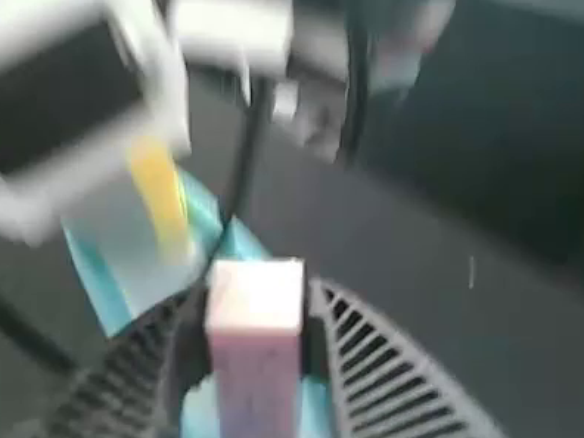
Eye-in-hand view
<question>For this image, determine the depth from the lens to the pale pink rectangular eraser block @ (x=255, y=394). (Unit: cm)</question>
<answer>13.1 cm</answer>
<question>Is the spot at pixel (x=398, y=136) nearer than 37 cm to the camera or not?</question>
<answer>No</answer>
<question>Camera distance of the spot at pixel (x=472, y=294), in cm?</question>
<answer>46.8 cm</answer>
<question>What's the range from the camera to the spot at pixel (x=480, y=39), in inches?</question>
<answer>29.0 in</answer>
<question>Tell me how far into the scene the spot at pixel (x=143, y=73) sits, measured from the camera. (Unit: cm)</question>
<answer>11.5 cm</answer>
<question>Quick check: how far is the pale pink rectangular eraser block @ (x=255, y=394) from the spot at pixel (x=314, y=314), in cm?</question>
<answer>2.1 cm</answer>
